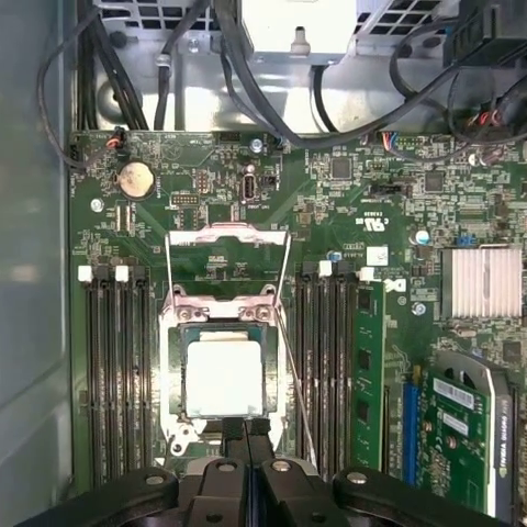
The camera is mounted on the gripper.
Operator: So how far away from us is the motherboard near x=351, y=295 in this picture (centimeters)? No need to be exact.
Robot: approx. 26 centimeters
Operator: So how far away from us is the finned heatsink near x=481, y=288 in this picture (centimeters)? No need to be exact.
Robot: approx. 26 centimeters
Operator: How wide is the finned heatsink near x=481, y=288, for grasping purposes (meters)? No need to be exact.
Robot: approx. 0.05 meters
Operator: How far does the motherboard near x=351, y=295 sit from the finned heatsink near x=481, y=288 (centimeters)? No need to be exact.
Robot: approx. 8 centimeters
